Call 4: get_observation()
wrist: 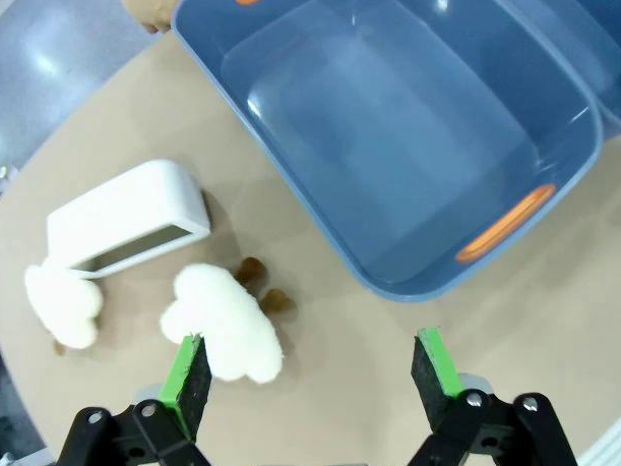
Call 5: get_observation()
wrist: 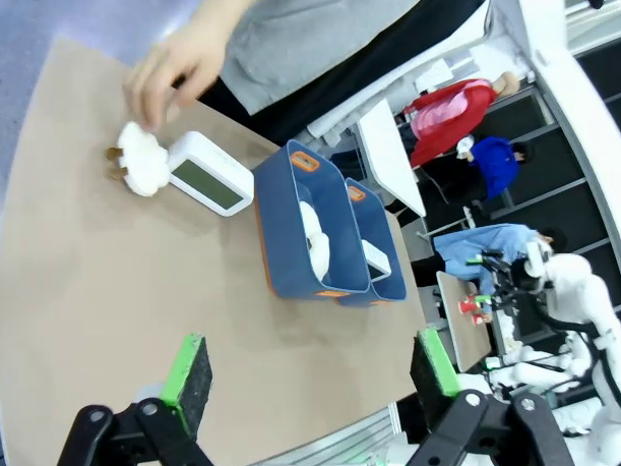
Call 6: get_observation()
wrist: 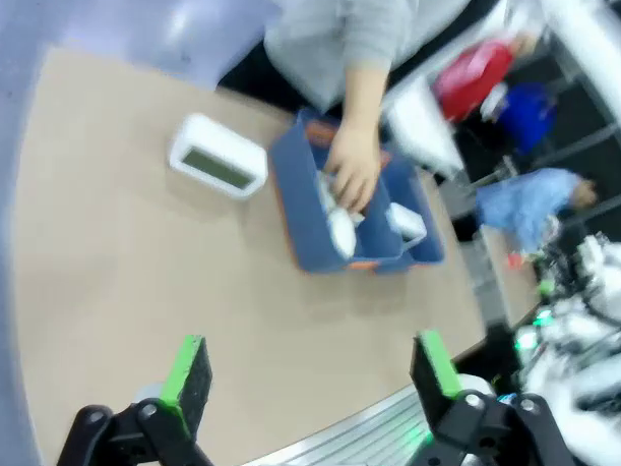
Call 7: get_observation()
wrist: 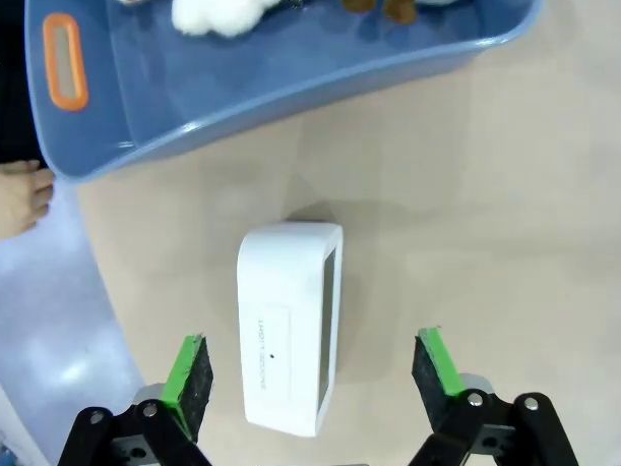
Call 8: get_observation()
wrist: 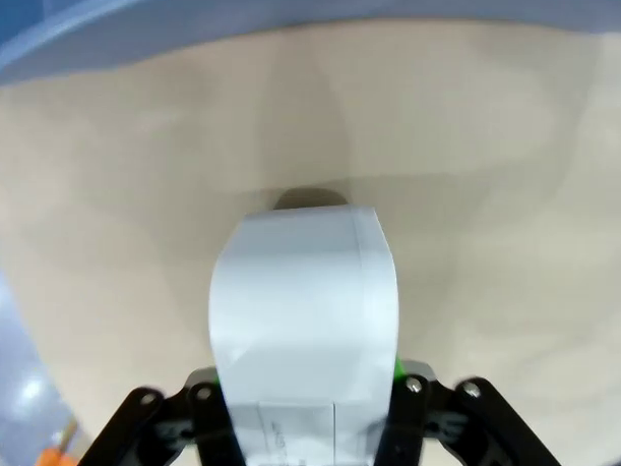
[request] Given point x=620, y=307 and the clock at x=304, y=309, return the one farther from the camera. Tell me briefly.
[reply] Probably point x=620, y=307.
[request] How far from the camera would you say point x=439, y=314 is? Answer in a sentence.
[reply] Point x=439, y=314 sits about 6.8 inches away.
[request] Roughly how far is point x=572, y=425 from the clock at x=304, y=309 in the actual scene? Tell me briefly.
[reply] Around 12.0 inches.
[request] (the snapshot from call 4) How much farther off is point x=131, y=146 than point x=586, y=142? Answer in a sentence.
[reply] It's 5.0 inches farther away.
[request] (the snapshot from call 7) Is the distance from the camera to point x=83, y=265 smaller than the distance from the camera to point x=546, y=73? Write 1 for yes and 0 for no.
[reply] 0
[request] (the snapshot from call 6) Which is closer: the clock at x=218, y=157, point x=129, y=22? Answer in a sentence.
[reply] The clock at x=218, y=157 is the nearer one.
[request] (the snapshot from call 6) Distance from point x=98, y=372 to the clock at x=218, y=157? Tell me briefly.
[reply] ~12.2 inches
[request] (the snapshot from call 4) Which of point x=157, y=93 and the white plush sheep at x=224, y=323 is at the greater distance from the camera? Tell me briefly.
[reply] Point x=157, y=93, I'd say.
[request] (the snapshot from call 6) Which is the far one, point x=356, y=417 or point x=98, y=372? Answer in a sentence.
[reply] Point x=356, y=417 sits farther back.
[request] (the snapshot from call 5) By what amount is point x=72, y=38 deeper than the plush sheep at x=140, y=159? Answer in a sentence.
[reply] It's 36.4 inches deeper.
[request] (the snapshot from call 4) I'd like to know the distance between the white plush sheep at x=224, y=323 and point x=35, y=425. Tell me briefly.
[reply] Just about 12.2 inches.
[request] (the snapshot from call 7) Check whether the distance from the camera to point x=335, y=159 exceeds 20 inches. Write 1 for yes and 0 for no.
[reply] 0
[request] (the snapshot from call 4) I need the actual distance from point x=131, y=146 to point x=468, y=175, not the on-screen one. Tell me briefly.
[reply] Best guess: 12.2 inches.
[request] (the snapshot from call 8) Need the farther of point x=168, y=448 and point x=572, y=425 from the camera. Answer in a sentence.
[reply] Point x=572, y=425 lies farther out.
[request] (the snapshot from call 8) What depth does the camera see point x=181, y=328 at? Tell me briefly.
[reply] 6.9 inches.
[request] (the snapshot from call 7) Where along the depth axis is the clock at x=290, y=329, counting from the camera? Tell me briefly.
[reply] Roughly 7.6 inches from the viewpoint.
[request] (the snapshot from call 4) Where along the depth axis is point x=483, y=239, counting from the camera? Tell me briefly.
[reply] Looks like 8.5 inches.
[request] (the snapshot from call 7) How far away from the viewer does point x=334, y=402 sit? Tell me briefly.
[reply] Close to 11.0 inches.
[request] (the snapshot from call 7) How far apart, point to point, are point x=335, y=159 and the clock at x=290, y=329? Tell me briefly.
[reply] 4.4 inches
